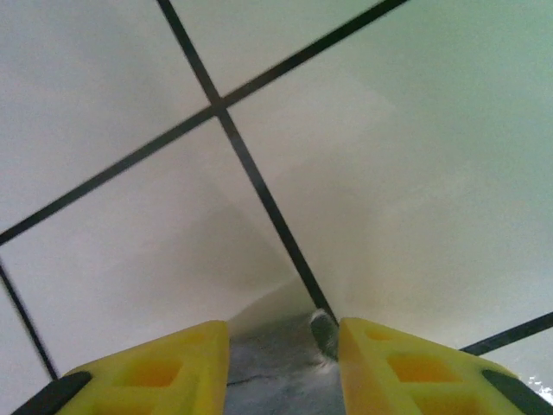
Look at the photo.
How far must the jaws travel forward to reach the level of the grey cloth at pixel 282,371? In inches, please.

0.3 inches

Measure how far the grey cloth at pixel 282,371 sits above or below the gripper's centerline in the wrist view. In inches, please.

0.9 inches down

